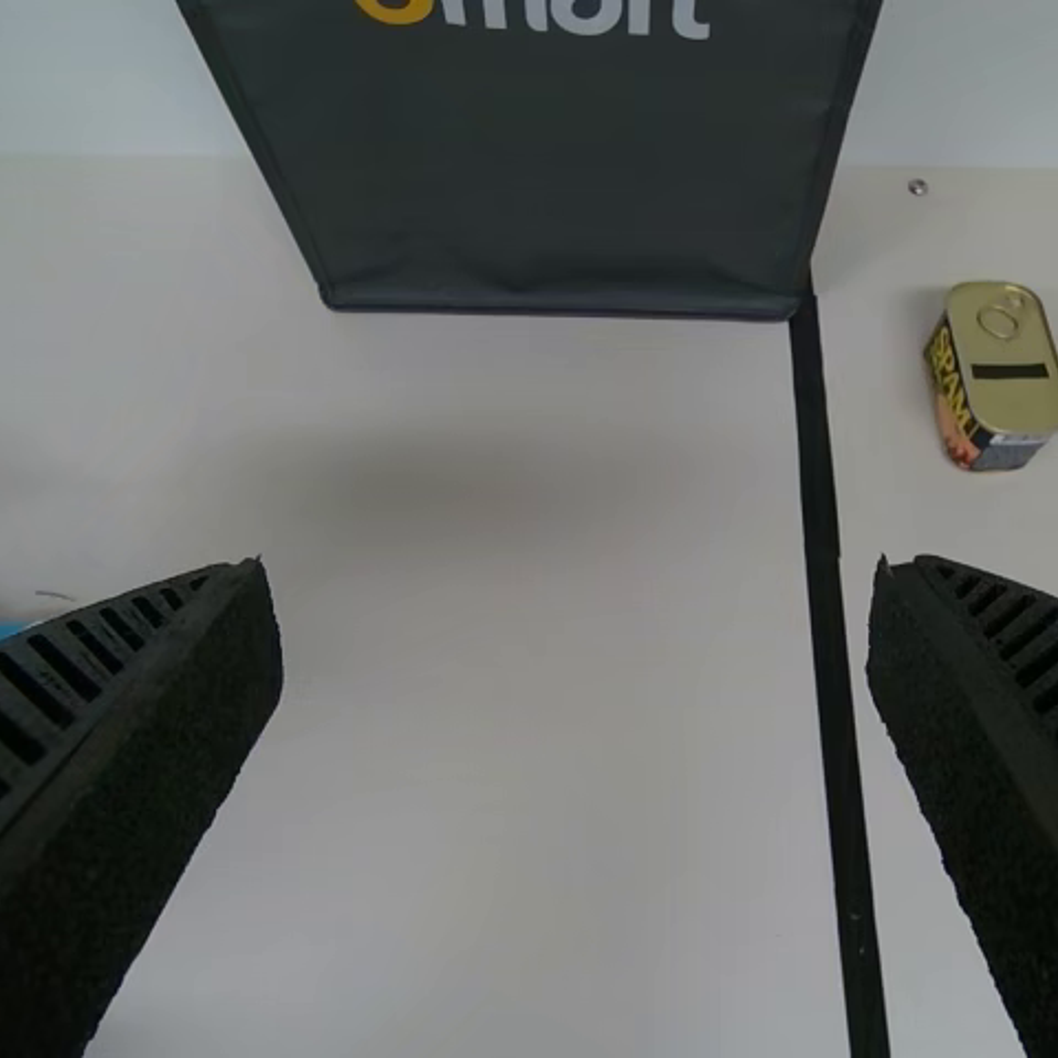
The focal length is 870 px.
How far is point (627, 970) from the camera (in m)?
0.382
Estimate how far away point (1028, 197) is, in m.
0.580
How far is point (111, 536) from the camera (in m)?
0.463
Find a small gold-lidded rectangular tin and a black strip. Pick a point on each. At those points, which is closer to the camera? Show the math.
Small gold-lidded rectangular tin: at (995, 369), depth ≈ 46.5 cm
Black strip: at (807, 375), depth ≈ 51.5 cm
Depths: 46.5 < 51.5
Closer to the camera: small gold-lidded rectangular tin
